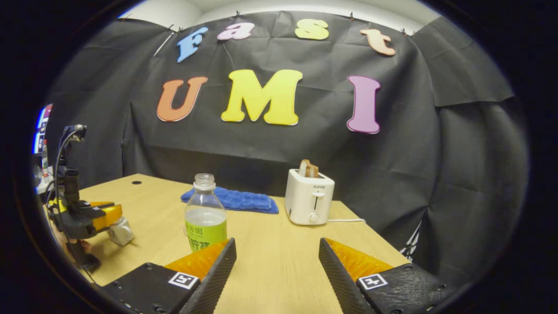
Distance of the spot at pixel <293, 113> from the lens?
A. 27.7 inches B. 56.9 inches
A.
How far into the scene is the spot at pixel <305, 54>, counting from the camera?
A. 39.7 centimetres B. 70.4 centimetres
B.
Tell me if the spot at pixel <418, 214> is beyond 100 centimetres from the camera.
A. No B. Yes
A.
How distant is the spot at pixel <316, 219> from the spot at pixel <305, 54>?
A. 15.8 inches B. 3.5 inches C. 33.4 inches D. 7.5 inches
C.
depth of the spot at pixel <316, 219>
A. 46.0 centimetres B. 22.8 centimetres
A.
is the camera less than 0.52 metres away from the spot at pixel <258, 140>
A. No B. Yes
A.
